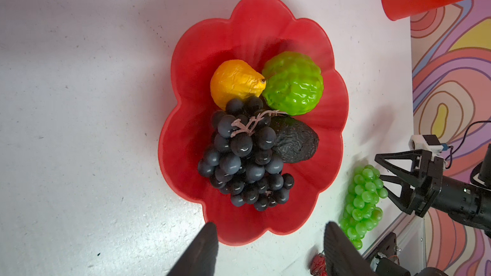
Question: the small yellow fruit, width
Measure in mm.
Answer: 51mm wide.

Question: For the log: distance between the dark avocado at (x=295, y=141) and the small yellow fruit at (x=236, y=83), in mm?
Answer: approx 93mm

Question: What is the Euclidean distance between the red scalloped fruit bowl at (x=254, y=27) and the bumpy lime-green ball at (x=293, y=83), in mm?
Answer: Just about 74mm.

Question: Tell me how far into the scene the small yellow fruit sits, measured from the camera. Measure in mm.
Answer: Around 204mm.

